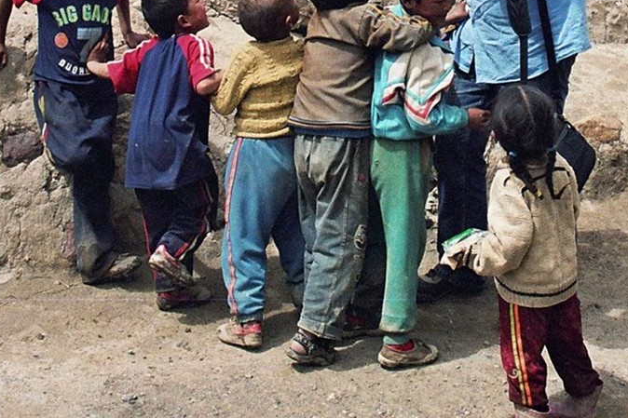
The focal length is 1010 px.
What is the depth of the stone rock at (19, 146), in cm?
386.9
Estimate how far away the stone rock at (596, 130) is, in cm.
456.6
